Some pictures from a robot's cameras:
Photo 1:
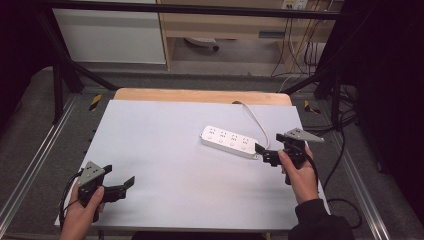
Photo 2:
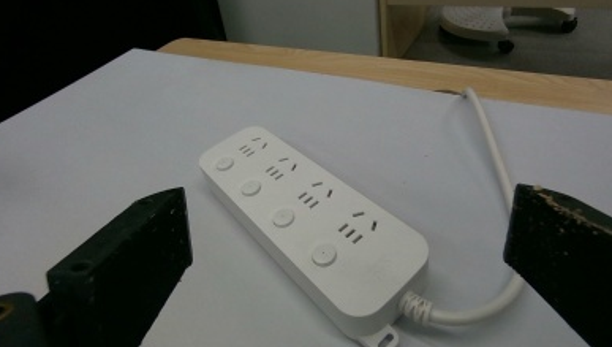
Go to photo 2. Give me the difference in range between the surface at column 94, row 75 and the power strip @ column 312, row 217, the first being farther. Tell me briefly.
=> Close to 34.9 cm.
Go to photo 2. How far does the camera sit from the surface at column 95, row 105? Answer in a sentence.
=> It's about 49.6 cm away.
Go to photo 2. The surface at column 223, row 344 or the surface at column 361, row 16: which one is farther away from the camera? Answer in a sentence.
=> The surface at column 361, row 16 is the more distant one.
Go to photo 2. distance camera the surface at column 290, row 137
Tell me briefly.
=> Roughly 35.9 cm.
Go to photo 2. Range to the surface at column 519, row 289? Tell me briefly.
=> Approximately 20.0 cm.
